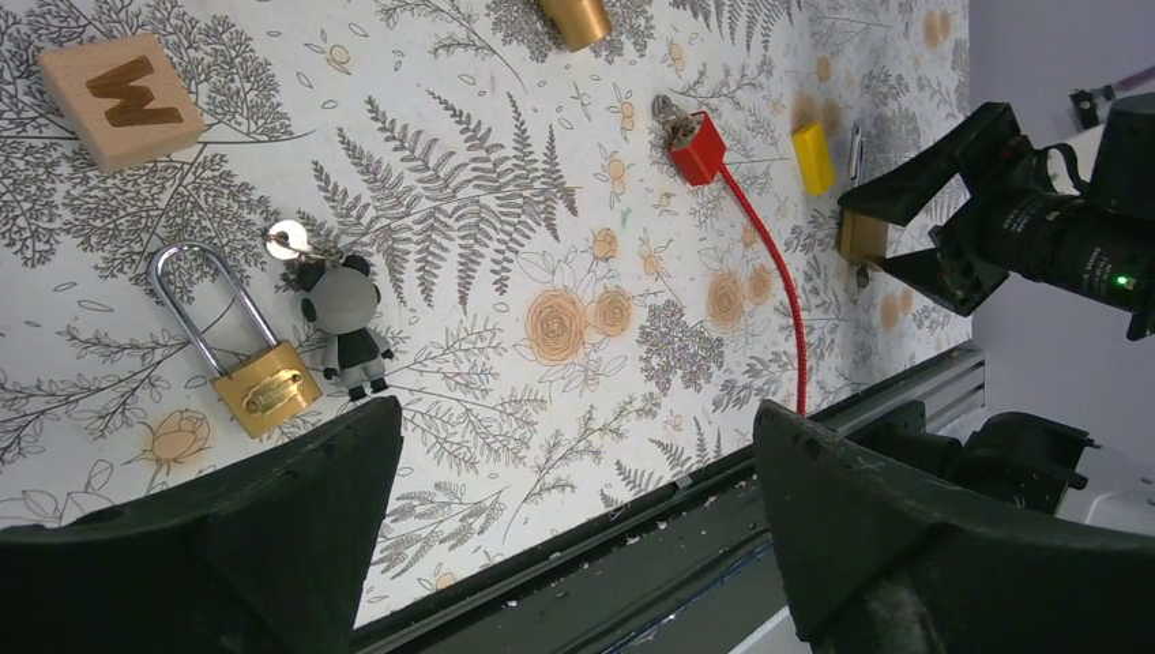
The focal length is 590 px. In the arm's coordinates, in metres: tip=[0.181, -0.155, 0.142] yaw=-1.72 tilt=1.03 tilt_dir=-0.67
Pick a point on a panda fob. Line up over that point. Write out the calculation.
Panda fob: at (345, 322)
Spot straight below the gripper: (387, 369)
Offset right in the picture ≈ -0.018 m
Offset up in the picture ≈ 0.021 m
Picture right, in the arm's axes = (cos(yaw), sin(yaw)) = (cos(-1.72), sin(-1.72)) = (-0.149, -0.989)
Picture up, in the arm's axes = (-sin(yaw), cos(yaw)) = (0.989, -0.149)
Move = offset right × picture right + offset up × picture up = -0.018 × (-0.149, -0.989) + 0.021 × (0.989, -0.149) = (0.023, 0.015) m
Target = tip + move = (0.181, -0.155) + (0.023, 0.015) = (0.204, -0.140) m
Length of the move = √(0.023² + 0.015²) = 0.027 m
Lined up before the move (within 0.02 m)? 0.027 ≥ 0.02, so no
